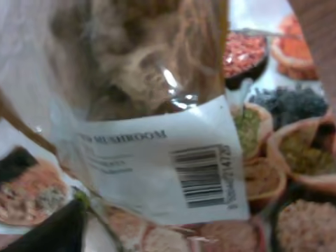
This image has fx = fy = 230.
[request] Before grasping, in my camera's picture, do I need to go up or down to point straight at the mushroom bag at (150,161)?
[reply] up
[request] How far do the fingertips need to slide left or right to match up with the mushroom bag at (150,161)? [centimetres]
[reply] 0.3 cm to the left
